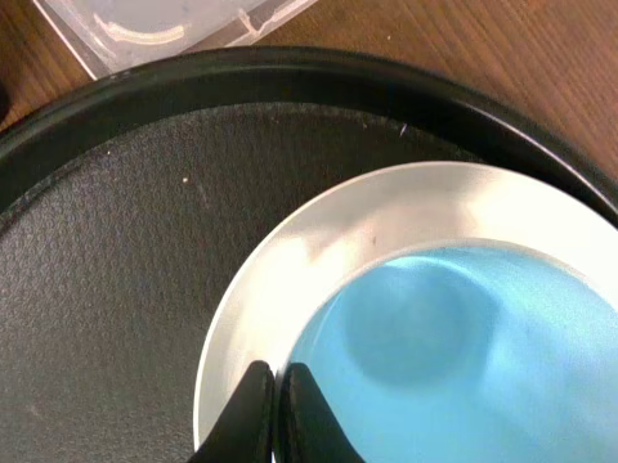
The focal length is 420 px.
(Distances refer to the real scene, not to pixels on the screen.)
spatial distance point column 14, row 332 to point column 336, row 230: 13.9 cm
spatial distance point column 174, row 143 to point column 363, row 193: 8.4 cm
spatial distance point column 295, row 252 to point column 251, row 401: 9.9 cm
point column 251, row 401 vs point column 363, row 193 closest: point column 251, row 401
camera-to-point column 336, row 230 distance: 16.8 cm
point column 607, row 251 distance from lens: 17.5 cm
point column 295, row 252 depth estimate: 16.9 cm
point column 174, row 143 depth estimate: 17.8 cm
